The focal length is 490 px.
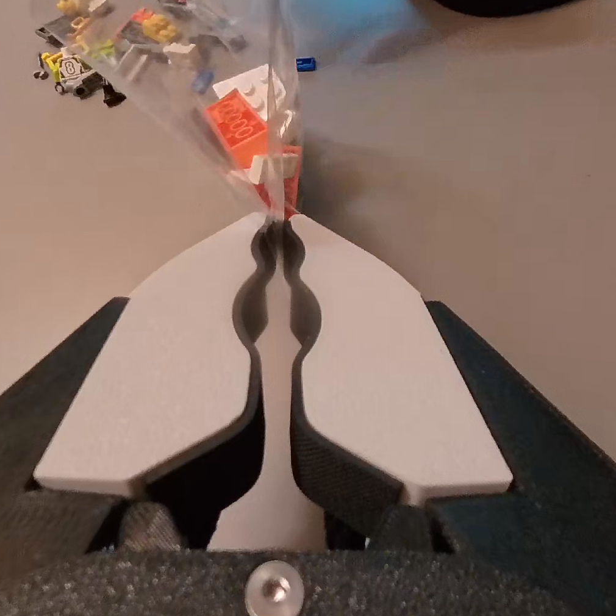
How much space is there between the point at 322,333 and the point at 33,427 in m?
0.047

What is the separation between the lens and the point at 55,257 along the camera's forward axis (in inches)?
8.80

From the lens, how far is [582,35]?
23.8 cm

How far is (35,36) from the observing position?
31.0cm

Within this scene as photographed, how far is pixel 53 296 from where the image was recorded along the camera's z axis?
214 millimetres

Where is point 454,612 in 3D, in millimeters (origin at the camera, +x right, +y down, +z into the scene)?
(14, 29, 53)

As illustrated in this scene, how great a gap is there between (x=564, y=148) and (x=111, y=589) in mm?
228

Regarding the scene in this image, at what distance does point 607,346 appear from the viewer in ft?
0.573

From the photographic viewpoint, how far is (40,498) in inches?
2.46

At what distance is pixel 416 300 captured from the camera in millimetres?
97

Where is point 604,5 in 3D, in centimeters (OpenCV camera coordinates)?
(15.2, -15.8, 24.5)

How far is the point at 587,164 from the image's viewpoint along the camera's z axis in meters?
0.206

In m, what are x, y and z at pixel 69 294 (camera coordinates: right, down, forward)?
(-0.107, -0.008, 0.214)

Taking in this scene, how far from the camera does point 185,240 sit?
21.8 centimetres
